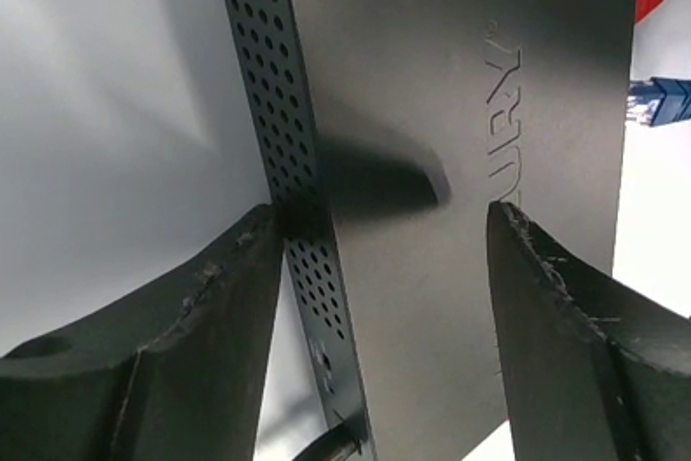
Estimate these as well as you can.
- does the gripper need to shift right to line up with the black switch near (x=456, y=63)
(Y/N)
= Y
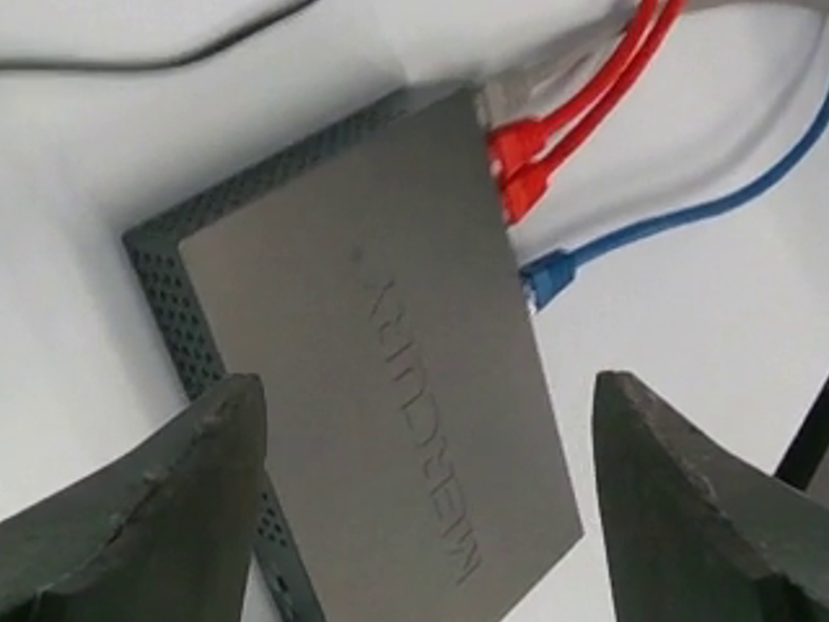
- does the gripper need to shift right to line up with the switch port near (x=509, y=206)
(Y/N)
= Y
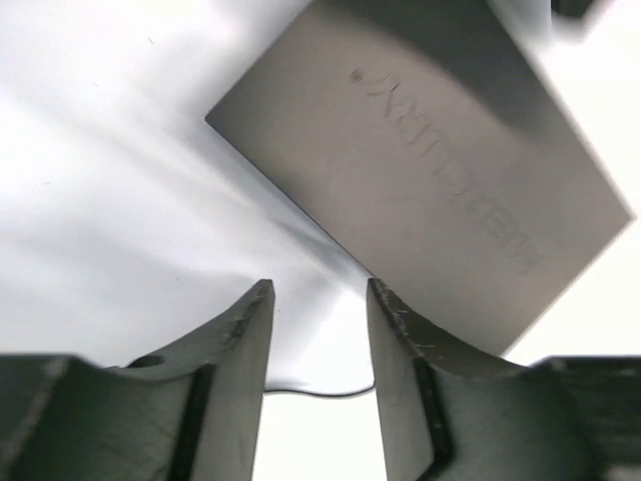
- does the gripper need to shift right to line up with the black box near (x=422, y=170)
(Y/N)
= Y
